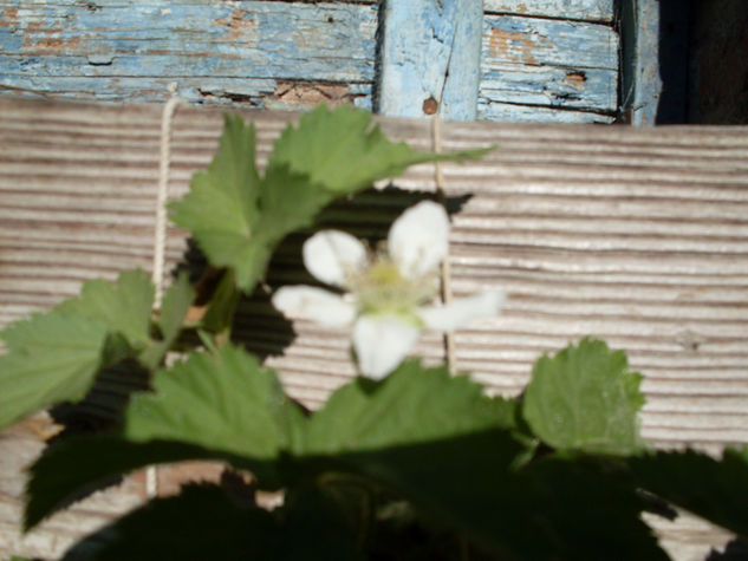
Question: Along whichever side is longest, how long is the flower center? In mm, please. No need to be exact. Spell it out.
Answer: Twelve millimetres

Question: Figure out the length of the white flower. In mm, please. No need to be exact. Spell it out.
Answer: Thirty millimetres

